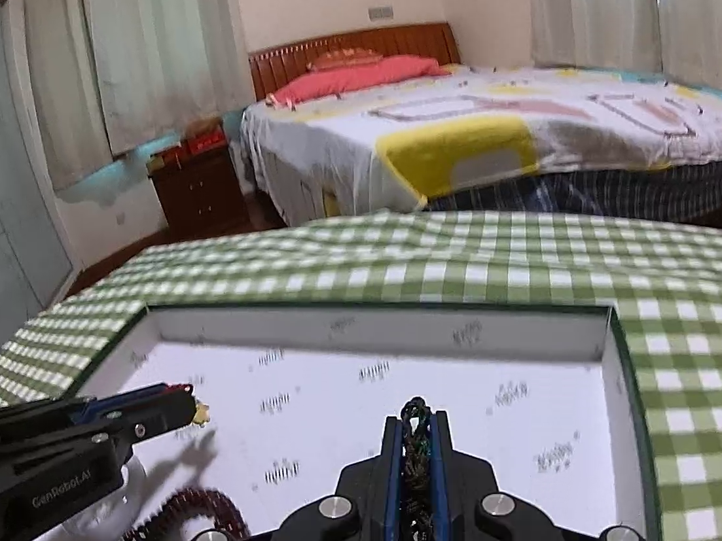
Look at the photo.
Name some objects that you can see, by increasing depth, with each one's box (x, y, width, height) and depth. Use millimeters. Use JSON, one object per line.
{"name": "red pillow", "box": [266, 56, 182, 51], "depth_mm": 1780}
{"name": "red pillow", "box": [307, 48, 77, 23], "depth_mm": 1784}
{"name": "brown wooden nightstand", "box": [151, 147, 98, 93], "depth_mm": 1812}

